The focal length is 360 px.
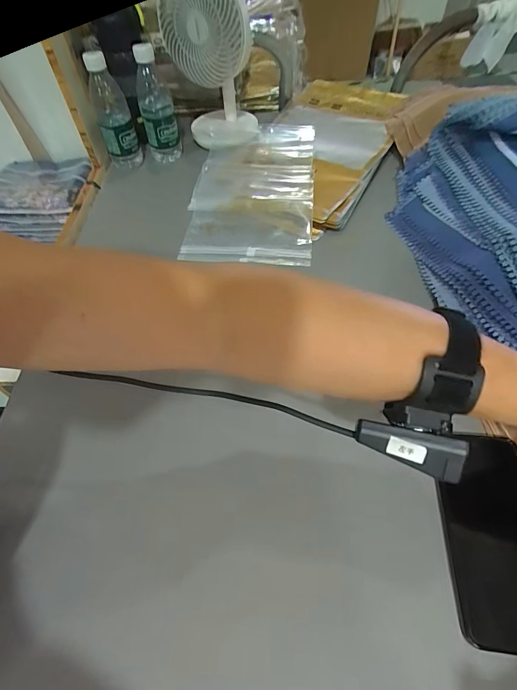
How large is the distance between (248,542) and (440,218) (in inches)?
18.78

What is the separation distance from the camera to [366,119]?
706 mm

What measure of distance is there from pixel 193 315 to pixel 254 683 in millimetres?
279

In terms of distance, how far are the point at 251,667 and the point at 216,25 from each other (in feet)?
2.509

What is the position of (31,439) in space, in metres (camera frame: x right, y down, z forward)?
(-0.239, 0.099, 0.376)

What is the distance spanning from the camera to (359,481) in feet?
1.133

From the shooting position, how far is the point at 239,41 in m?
0.561

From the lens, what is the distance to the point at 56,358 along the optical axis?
197 mm

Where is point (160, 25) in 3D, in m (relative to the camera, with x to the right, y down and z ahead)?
(-0.164, -0.533, 0.596)

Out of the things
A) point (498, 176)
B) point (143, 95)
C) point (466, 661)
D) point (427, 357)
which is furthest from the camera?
point (143, 95)

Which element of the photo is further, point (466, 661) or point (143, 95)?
point (143, 95)

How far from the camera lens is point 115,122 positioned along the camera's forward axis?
63.7 centimetres

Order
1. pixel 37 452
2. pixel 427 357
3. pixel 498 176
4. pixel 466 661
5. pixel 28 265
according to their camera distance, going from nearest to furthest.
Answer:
pixel 28 265 < pixel 427 357 < pixel 466 661 < pixel 37 452 < pixel 498 176

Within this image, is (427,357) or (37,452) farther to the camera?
(37,452)

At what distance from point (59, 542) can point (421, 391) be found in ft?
1.110

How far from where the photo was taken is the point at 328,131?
67.7cm

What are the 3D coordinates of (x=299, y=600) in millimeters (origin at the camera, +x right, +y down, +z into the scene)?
(33, 210, 294)

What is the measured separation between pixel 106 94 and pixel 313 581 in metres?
0.761

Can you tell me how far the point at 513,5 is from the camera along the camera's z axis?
0.707m

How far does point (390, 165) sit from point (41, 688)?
0.807 m

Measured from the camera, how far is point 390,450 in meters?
0.238

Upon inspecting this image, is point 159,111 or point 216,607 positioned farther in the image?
point 159,111

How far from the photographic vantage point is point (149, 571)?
0.306 meters
